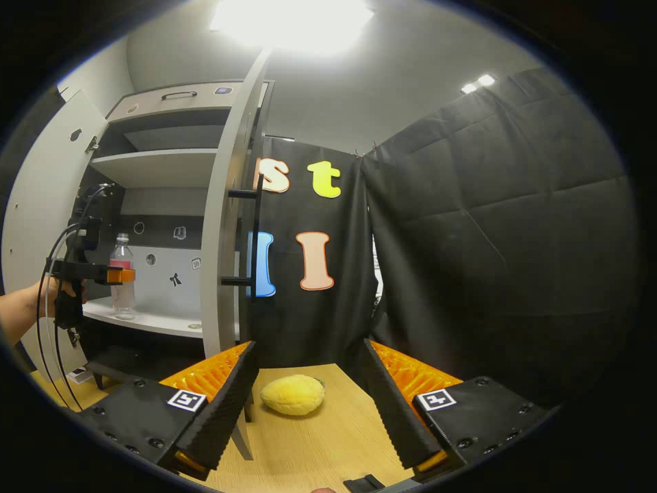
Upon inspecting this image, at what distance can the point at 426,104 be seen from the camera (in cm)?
164.0

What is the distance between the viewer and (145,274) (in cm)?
50.7

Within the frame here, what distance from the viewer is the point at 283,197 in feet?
3.305

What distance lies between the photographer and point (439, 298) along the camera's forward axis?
0.747 metres

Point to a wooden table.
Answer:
[315, 445]

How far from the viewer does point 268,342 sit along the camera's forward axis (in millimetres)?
870

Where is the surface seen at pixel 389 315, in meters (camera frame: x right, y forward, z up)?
(0.296, 0.976, -0.373)

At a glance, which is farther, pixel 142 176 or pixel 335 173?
pixel 335 173

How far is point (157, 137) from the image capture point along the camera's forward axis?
1.480 ft

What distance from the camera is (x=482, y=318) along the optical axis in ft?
1.895

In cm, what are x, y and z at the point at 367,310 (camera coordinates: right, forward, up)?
(20.0, 105.3, -36.4)

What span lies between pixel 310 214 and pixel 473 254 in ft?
2.459

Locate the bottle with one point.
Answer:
(124, 300)

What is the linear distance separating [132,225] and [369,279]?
3.471ft

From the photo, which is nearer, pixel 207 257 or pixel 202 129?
pixel 207 257

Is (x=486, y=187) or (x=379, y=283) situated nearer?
(x=486, y=187)

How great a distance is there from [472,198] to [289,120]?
1.629m

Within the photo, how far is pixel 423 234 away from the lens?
0.843m

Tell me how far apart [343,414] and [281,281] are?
2.164 feet
